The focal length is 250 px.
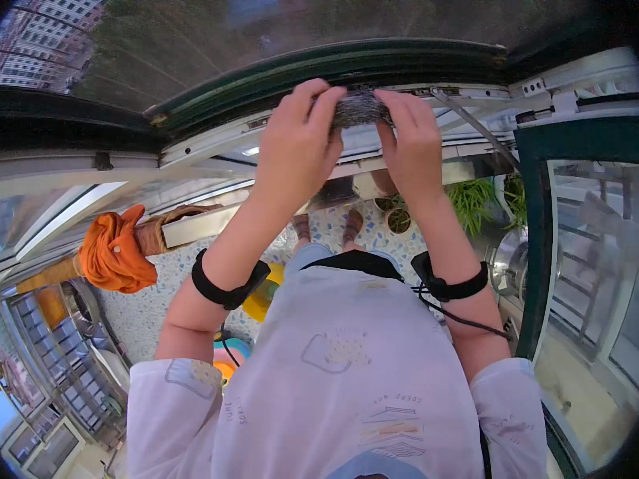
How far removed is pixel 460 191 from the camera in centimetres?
107.1

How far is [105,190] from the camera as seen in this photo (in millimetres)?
278

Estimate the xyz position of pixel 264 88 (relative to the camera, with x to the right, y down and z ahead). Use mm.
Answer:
(-67, -190, 262)

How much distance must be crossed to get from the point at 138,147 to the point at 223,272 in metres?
0.220

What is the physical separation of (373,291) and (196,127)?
1.217ft

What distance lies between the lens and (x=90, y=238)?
34.6 centimetres

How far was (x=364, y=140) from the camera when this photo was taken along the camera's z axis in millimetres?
379

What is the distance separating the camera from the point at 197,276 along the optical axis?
0.843 ft

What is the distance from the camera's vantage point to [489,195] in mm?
1094

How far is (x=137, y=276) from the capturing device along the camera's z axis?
0.355 meters

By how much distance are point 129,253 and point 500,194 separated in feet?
4.802

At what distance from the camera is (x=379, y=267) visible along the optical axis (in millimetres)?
469

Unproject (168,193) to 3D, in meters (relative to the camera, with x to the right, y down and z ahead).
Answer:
(-0.912, -0.280, 1.275)

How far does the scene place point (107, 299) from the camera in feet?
4.899

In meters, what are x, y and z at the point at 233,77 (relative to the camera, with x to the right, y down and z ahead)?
(-0.103, -0.198, 0.240)
